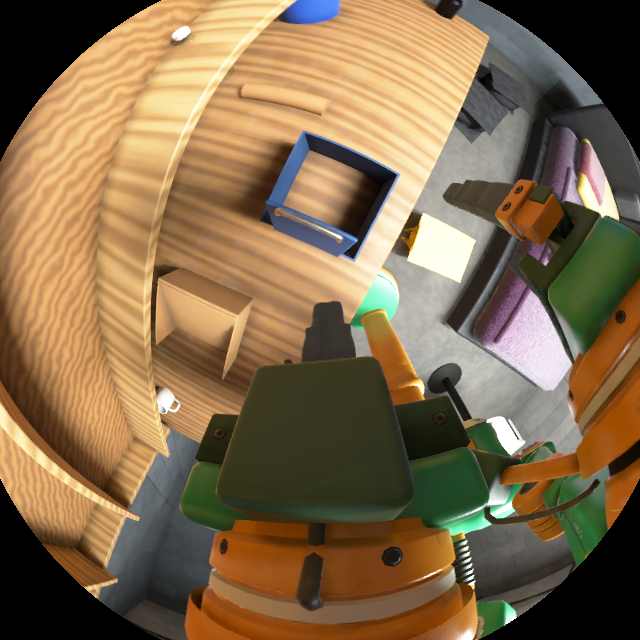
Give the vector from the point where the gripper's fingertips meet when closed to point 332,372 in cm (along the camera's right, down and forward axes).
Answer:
(-0.4, 1.8, -12.2)

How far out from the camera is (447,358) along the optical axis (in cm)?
159.7

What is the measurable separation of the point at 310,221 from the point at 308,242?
0.11 metres

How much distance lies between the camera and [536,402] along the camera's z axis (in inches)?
69.61

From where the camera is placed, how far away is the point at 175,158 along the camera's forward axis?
221mm

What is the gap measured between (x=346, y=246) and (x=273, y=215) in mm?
106

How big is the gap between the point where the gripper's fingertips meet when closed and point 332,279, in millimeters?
321

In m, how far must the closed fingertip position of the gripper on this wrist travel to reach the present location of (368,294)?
1.06

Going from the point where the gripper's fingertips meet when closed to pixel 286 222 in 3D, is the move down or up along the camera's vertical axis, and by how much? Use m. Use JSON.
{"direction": "up", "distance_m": 0.126}

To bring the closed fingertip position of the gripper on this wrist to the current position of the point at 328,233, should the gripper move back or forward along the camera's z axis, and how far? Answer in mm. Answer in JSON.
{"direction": "forward", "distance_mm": 60}

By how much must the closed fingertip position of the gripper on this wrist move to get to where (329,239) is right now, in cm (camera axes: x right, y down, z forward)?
(0.6, -10.0, 10.3)

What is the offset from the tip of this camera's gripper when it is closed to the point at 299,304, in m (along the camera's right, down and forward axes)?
(-0.055, -0.030, 0.338)

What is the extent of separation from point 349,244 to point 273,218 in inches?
4.45

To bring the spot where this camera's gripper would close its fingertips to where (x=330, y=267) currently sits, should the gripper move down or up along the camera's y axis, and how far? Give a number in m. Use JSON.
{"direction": "up", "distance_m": 0.109}

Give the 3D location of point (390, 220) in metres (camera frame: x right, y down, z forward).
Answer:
(0.151, -0.214, 0.412)

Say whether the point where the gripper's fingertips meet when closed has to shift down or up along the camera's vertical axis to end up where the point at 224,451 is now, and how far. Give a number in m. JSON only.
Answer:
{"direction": "down", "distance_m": 0.046}

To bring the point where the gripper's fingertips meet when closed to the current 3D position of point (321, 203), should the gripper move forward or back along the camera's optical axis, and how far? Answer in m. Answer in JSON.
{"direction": "forward", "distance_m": 0.236}

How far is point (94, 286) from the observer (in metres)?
0.30

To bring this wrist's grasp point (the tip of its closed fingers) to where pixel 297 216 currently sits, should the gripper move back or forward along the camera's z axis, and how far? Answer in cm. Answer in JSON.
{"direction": "forward", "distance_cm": 5.3}

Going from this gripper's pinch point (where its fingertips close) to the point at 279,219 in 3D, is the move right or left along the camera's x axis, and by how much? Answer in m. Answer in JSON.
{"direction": "left", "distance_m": 0.062}
